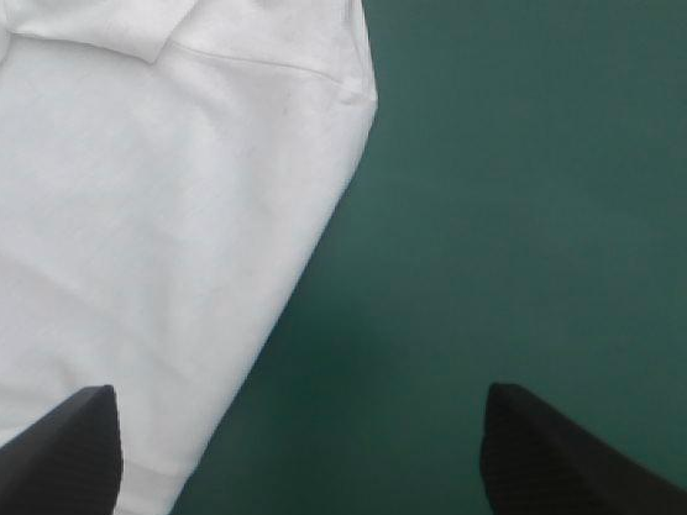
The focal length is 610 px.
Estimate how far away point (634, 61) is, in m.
0.272
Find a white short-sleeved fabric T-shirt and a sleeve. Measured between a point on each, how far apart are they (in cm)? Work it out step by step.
White short-sleeved fabric T-shirt: pixel (125, 172), depth ≈ 26.7 cm
Sleeve: pixel (134, 27), depth ≈ 27.1 cm
Offset across the image ≈ 6.4 cm
Depth offset = 27.1 - 26.7 = 0.4 cm
Total distance = sqrt(offset across the image^2 + depth offset^2) = sqrt(6.4^2 + 0.4^2) = 6.4 cm
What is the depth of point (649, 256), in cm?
26.6
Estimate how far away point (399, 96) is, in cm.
27.0
